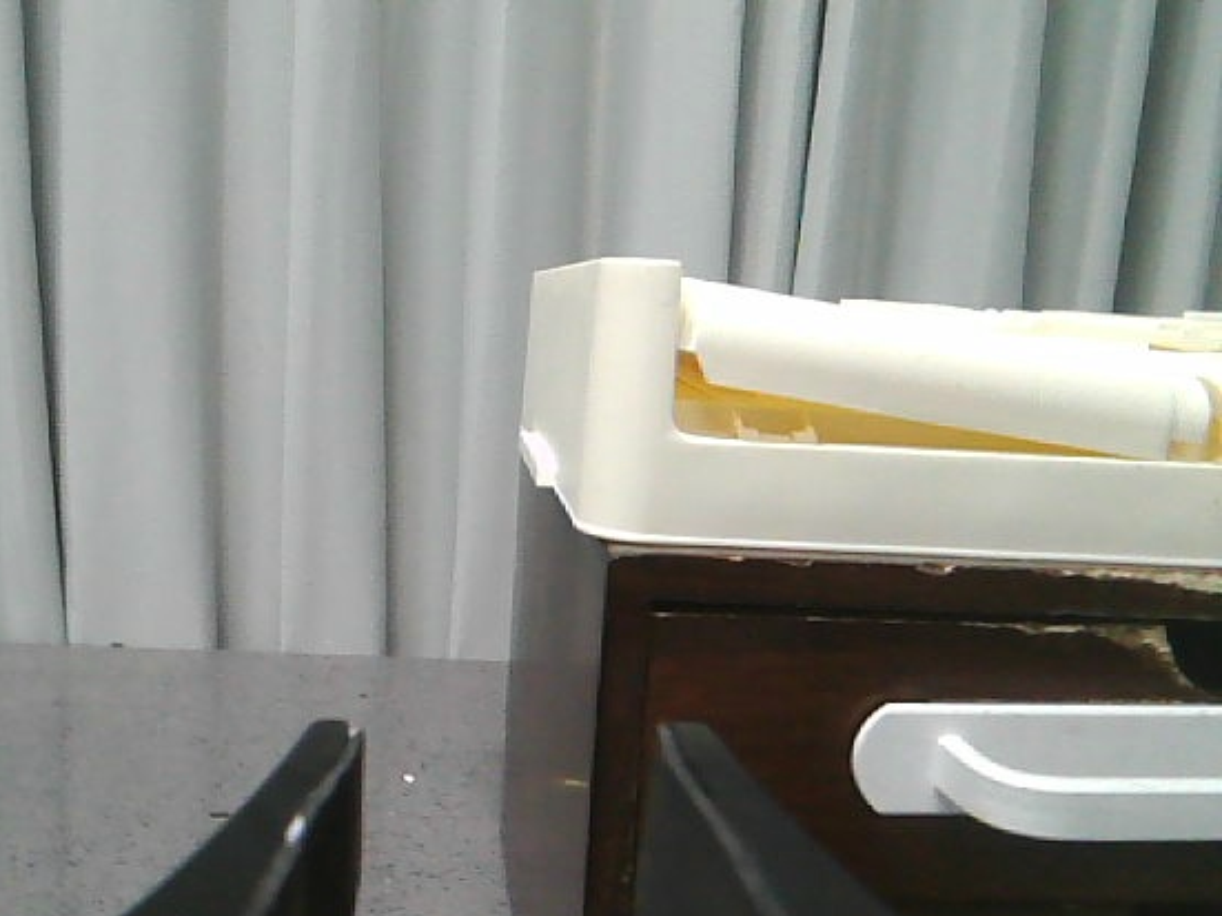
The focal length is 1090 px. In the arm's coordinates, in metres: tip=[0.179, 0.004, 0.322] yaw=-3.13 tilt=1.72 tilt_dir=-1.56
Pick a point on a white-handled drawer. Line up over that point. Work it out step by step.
White-handled drawer: pixel (910, 752)
Where the gripper would land: below the picture
Gap right in the picture: about 0.113 m
Gap up in the picture: about 0.157 m
Picture right, in the arm's axes = (cos(yaw), sin(yaw)) = (cos(-3.13), sin(-3.13)) = (-1.000, -0.012)
Picture up, in the arm's axes = (-sin(yaw), cos(yaw)) = (0.012, -1.000)
Move = gap right * picture right + gap up * picture up = 0.113 * (-1.000, -0.012) + 0.157 * (0.012, -1.000) = (-0.111, -0.158) m
New position = tip + move = (0.179, 0.004) + (-0.111, -0.158) = (0.068, -0.154) m
Distance to move = sqrt((-0.111)^2 + (-0.158)^2) = 0.193 m
Lined up before moving (within 0.02 m)? 0.193 >= 0.02, so no
